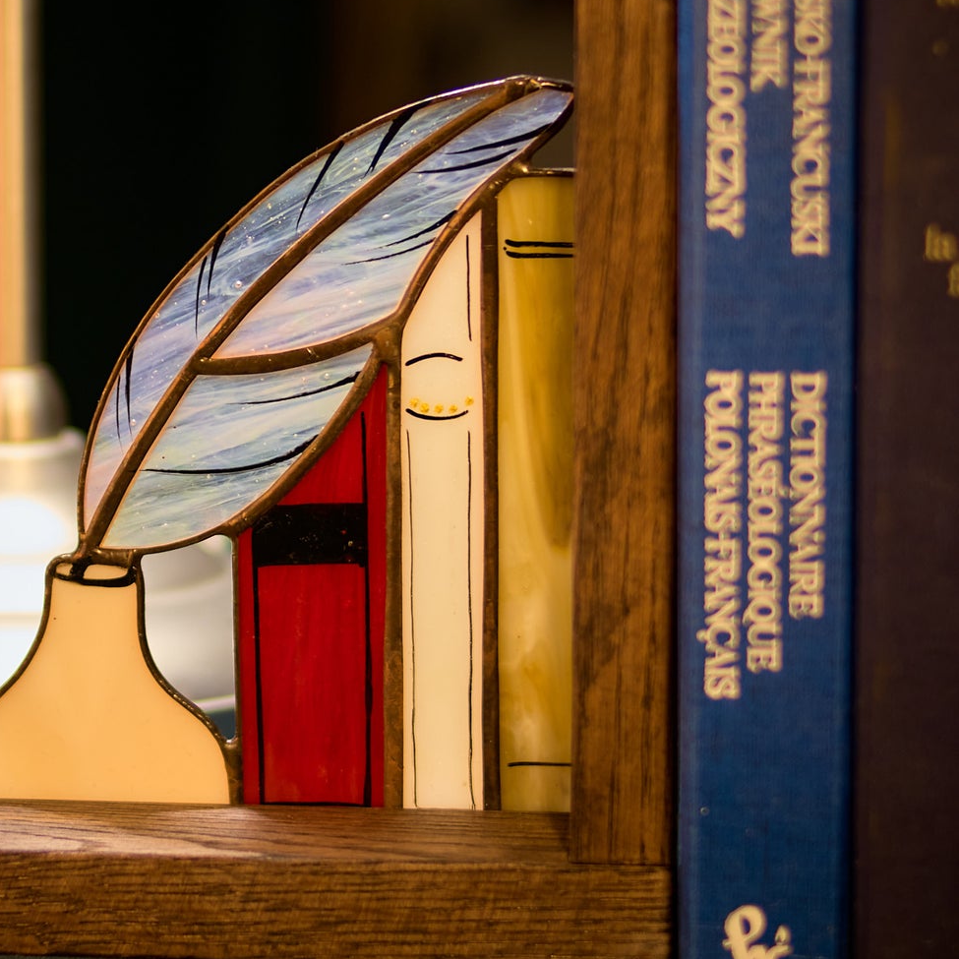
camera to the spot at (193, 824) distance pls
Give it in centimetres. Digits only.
40.0
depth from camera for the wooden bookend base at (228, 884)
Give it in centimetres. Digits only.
39.1
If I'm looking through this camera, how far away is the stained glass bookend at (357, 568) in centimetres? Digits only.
40.2
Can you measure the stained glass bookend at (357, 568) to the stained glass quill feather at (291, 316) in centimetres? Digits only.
4.3
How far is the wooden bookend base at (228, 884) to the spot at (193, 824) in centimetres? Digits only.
1.4
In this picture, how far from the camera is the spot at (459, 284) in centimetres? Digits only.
39.8
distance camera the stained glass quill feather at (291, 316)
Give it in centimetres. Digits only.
40.1
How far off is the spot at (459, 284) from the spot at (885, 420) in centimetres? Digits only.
7.4
